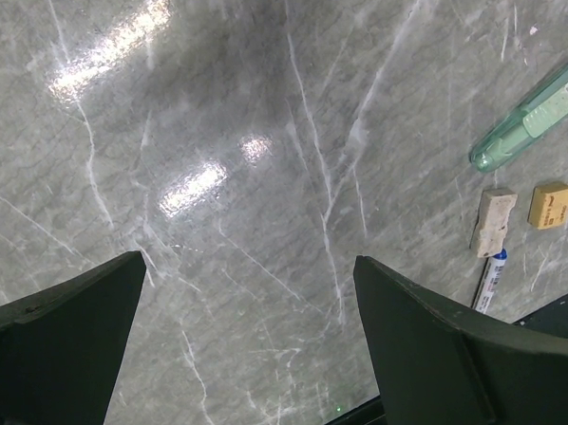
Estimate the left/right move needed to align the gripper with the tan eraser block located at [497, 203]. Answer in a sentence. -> With respect to the gripper tips, the lateral displacement of the tan eraser block located at [497, 203] is 6.9 inches right.
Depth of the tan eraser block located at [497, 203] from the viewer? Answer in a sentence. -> Judging by eye, the tan eraser block located at [497, 203] is 10.6 inches from the camera.
